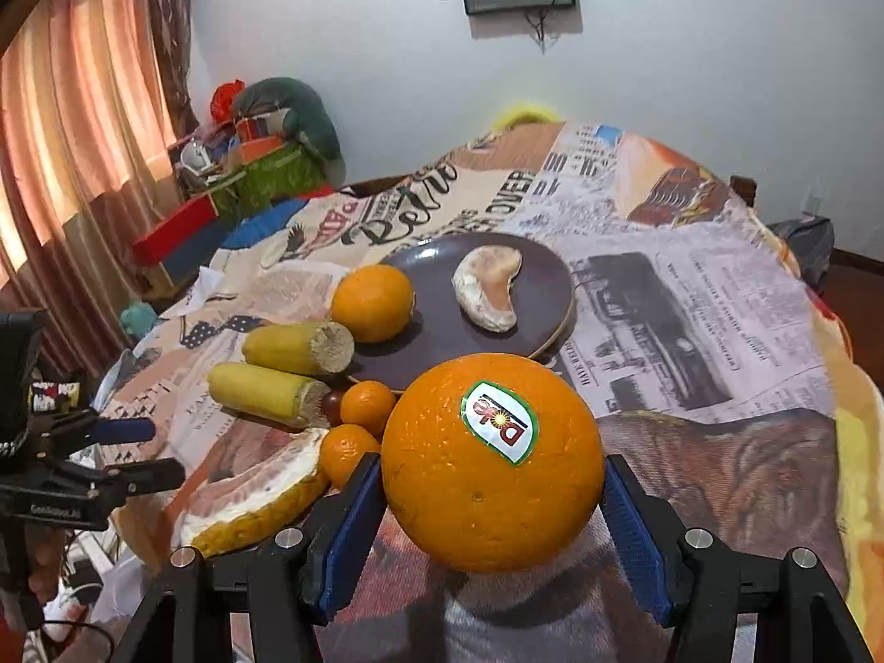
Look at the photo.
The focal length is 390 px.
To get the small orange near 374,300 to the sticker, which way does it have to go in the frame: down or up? down
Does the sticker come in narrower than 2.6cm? yes
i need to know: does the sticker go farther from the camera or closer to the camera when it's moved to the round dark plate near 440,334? farther
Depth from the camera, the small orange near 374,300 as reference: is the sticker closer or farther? closer
